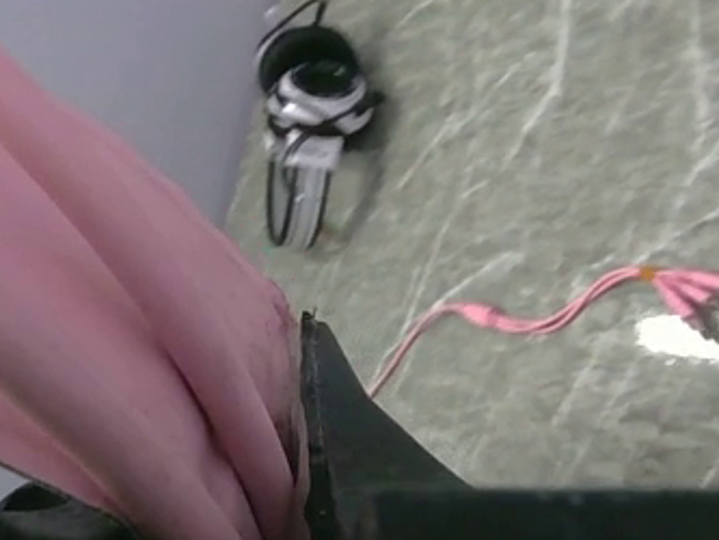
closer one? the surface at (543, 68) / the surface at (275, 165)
surface at (543, 68)
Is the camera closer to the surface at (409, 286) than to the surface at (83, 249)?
no
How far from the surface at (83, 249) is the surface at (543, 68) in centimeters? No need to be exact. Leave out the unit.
63
